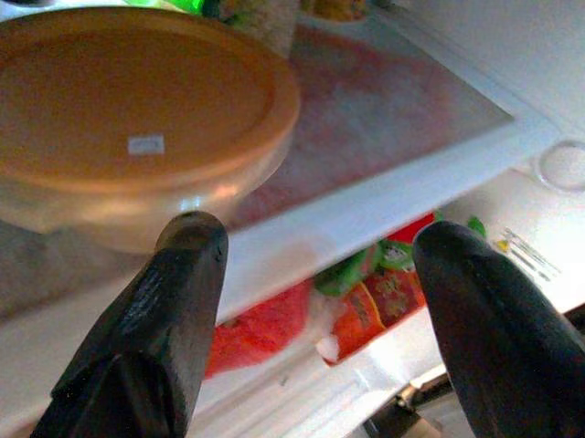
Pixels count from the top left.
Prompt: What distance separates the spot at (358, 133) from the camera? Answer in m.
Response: 0.239 m, roughly.

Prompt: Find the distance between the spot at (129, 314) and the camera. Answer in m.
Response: Its depth is about 0.062 m.

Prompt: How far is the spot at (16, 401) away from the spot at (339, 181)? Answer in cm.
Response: Around 16.2 cm, point to point.

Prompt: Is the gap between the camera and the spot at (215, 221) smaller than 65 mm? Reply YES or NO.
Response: NO.

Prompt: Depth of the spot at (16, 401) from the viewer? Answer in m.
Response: Maybe 0.110 m.

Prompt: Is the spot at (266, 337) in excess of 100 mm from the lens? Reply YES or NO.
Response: YES.

